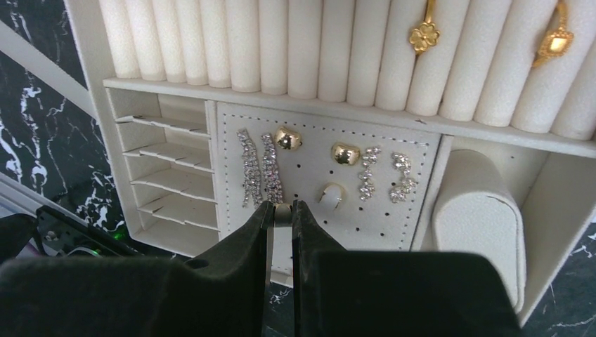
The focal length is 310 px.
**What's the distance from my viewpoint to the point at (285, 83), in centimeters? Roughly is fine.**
14 cm.

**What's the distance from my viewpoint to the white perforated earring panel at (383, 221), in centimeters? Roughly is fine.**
15 cm.

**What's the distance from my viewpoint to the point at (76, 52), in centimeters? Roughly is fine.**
25 cm.

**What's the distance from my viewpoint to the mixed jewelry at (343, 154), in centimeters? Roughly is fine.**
14 cm.

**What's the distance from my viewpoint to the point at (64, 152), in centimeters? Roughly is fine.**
32 cm.

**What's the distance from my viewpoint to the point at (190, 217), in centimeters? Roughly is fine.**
19 cm.

